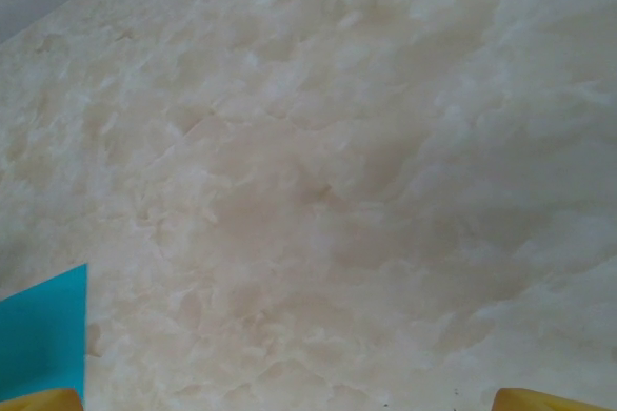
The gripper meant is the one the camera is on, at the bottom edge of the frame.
* **fingertip plane to the paper near (27, 328) (centimeters):** 23
* **left or right from the gripper to the paper near (27, 328):** left
